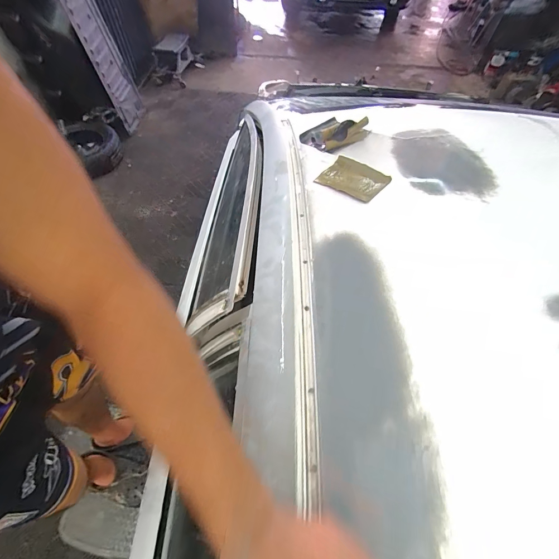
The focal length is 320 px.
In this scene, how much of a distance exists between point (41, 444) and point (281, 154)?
0.684 metres

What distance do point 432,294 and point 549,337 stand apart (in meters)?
0.191

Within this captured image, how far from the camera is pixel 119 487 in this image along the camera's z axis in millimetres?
956

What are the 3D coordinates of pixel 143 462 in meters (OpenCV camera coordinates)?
(-0.434, 0.584, 1.032)

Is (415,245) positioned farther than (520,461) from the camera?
Yes

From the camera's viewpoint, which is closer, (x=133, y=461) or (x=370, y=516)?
(x=370, y=516)

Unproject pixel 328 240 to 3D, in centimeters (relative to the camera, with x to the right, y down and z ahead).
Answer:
(8.0, -6.4, 51.1)

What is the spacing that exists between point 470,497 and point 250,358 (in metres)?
0.321

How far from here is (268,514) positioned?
267mm

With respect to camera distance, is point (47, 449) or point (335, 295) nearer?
point (335, 295)

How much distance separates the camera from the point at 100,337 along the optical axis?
0.248 metres

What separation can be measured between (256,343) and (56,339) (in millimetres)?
343

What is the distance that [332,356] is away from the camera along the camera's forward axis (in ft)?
1.367

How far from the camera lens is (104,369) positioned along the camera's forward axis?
260mm

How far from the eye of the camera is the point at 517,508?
374 mm

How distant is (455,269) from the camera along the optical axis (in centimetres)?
57.3

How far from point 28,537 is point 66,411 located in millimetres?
1181

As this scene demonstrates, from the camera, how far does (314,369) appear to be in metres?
0.416

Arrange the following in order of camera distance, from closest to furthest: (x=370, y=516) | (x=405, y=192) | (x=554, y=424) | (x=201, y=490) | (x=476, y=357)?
(x=201, y=490) < (x=370, y=516) < (x=554, y=424) < (x=476, y=357) < (x=405, y=192)

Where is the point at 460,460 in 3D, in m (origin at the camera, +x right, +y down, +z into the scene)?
(0.236, 0.234, 0.416)

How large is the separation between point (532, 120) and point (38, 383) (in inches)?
44.87

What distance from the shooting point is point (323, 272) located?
1.583 feet

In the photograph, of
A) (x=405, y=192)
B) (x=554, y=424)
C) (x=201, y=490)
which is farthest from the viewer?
(x=405, y=192)
